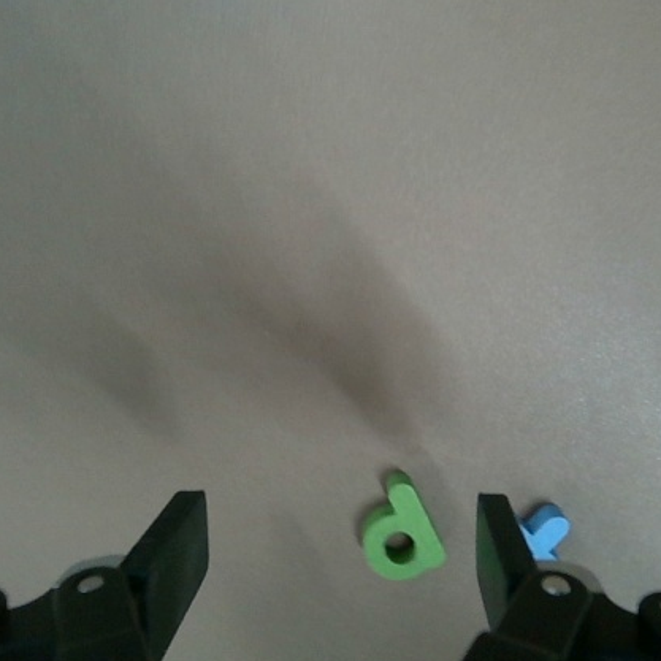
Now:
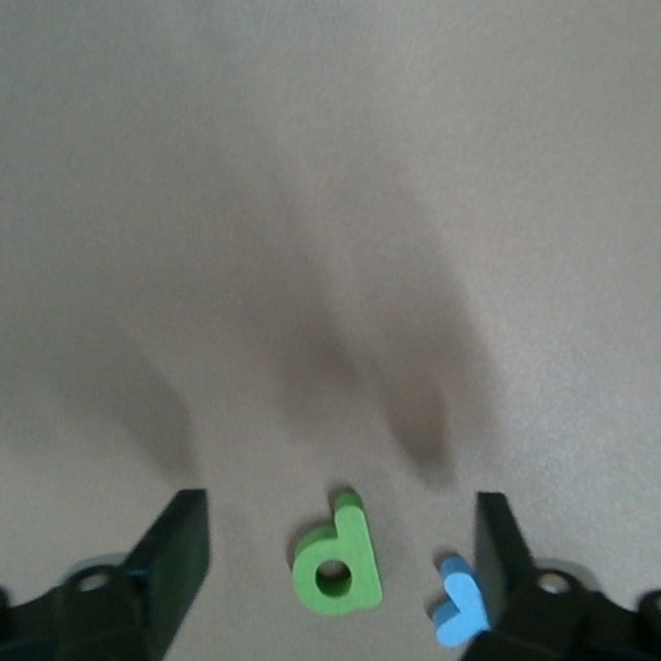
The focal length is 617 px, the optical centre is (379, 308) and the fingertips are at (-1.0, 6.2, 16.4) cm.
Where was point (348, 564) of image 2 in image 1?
[410, 534]
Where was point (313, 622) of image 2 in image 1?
[389, 587]
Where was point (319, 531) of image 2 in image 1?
[379, 510]
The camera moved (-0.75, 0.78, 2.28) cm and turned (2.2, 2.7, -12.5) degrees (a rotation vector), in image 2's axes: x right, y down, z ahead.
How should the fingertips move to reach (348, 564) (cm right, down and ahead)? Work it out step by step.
Same point in image 1: (410, 534)
Lens distortion: small
Corrected for the turn = (410, 534) rotated by (-2.2, -2.7, 12.5) degrees = (328, 559)
Shift in x = 328 - 348 = -20 px
Pixels from centre = 328 - 379 = -51 px
Depth = (focal length * move right - pixels from centre * move ahead) / shift = (617 * (-0.75) - (-51) * 2.28) / (-20) = (-462.75 - (-116.28)) / (-20) = -346.47 / (-20) = 17.3 cm
Right of the camera = (x - centre x) * depth / focal length = (348 - 379) * 17.3 / 617 = -0.9 cm
Down from the camera = (y - centre y) * depth / focal length = (564 - 308) * 17.3 / 617 = 7.2 cm
From the fingertips = (right, down, depth) - fingertips = (-0.9, 7.2, 17.3) - (-1.0, 6.2, 16.4) = (0.1, 1.0, 0.9) cm
Between the fingers? maybe
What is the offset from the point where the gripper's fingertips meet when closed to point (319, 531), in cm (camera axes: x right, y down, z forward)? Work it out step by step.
Same point in image 1: (379, 510)
Lens distortion: small
Corrected for the turn = (379, 510) rotated by (-2.2, -2.7, 12.5) degrees = (303, 529)
Shift in x = 303 - 319 = -16 px
Pixels from centre = 303 - 379 = -76 px
Depth = (focal length * move right - pixels from centre * move ahead) / shift = (617 * (-0.75) - (-76) * 2.28) / (-16) = (-462.75 - (-173.28)) / (-16) = -289.47 / (-16) = 18.1 cm
Right of the camera = (x - centre x) * depth / focal length = (319 - 379) * 18.1 / 617 = -1.8 cm
Down from the camera = (y - centre y) * depth / focal length = (531 - 308) * 18.1 / 617 = 6.5 cm
From the fingertips = (right, down, depth) - fingertips = (-1.8, 6.5, 18.1) - (-1.0, 6.2, 16.4) = (-0.8, 0.3, 1.7) cm
Between the fingers? no
